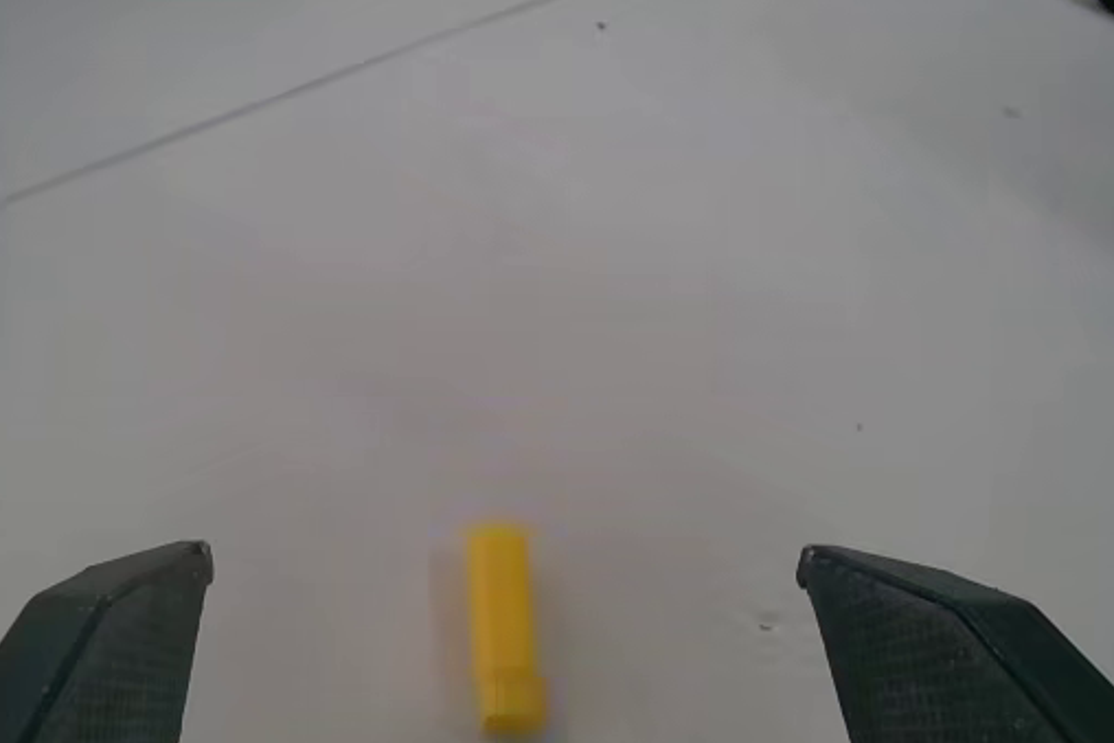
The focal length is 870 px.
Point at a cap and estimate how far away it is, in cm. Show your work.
Pixel: (503, 630)
Edges: (490, 525), (516, 734)
Size in the image = √((516 - 490)² + (734 - 525)²) = 211 px
Actual size ≈ 3.4 cm
Depth = focal length · actual size / size in the image = 870 · 3.4 / 211 = 14.0 cm
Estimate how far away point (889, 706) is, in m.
0.083
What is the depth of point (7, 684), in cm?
6.5
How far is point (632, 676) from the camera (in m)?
0.137
